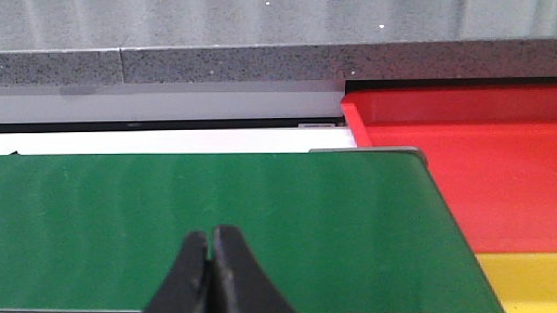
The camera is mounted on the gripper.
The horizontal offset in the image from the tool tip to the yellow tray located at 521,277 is 18.6 cm right.
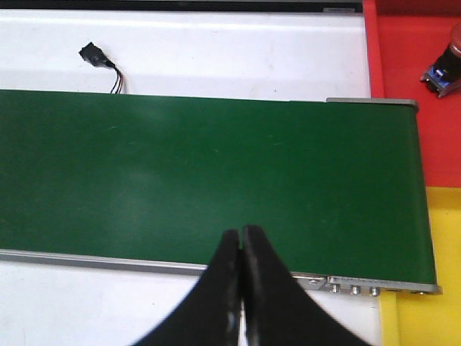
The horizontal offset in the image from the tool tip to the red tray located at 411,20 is 20.2 cm right.
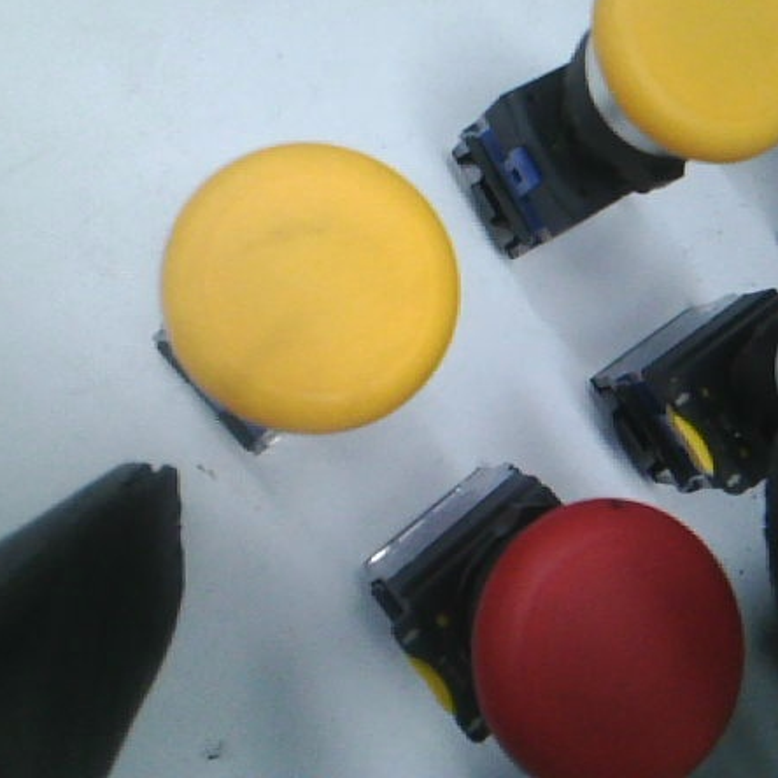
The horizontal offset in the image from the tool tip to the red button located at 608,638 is 1.8 cm right.
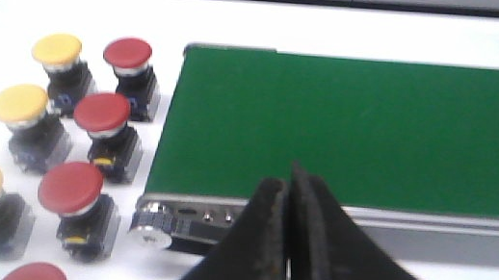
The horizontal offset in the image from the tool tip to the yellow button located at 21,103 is 19.1 cm left.
